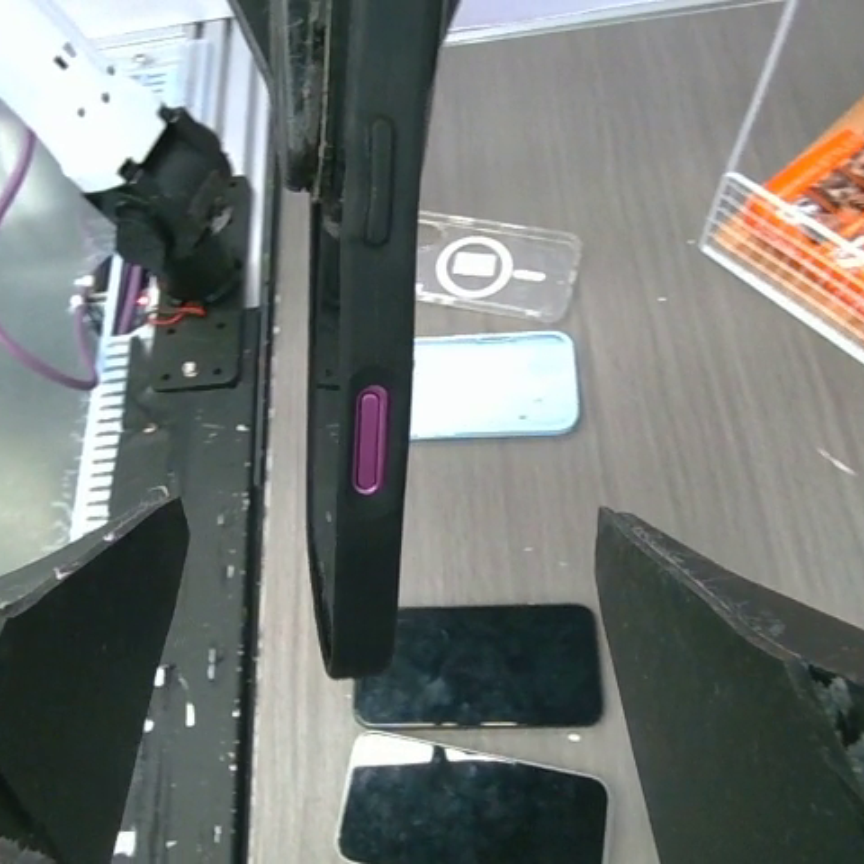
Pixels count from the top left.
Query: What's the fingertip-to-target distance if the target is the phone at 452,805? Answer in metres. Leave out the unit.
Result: 0.345
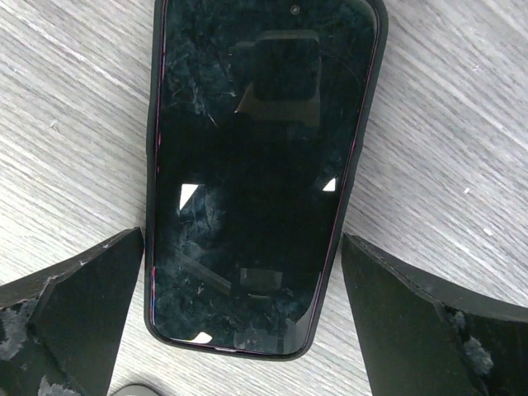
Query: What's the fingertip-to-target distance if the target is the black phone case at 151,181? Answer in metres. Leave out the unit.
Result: 0.043
